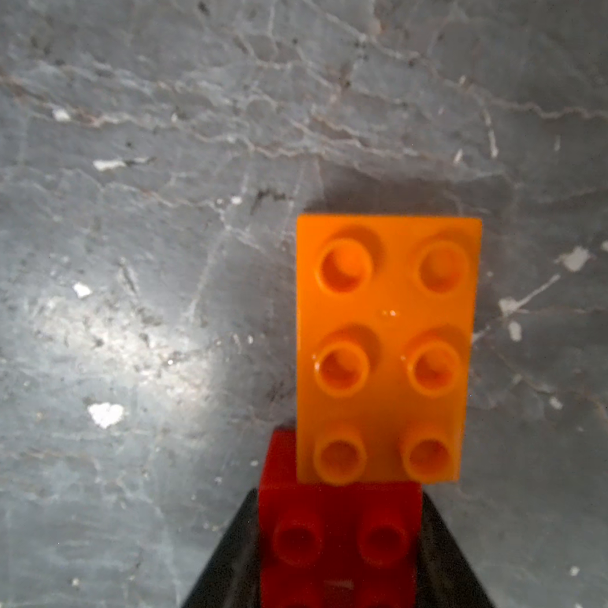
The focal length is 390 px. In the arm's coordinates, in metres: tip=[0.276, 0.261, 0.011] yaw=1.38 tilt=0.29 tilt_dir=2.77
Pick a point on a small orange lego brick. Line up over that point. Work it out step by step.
Small orange lego brick: pixel (386, 273)
Where the gripper would land: (345, 509)
Offset right in the picture ≈ 0.005 m
Offset up in the picture ≈ 0.057 m
Picture right, in the arm's axes = (cos(yaw), sin(yaw)) = (cos(1.38), sin(1.38)) = (0.190, 0.982)
Picture up, in the arm's axes = (-sin(yaw), cos(yaw)) = (-0.982, 0.190)
Move = offset right × picture right + offset up × picture up = 0.005 × (0.190, 0.982) + 0.057 × (-0.982, 0.190) = (-0.055, 0.016) m
Target = tip + move = (0.276, 0.261) + (-0.055, 0.016) = (0.221, 0.277) m
Length of the move = √((-0.055)² + 0.016²) = 0.057 m
Lined up already (within 0.02 m)? 0.057 ≥ 0.02, so no
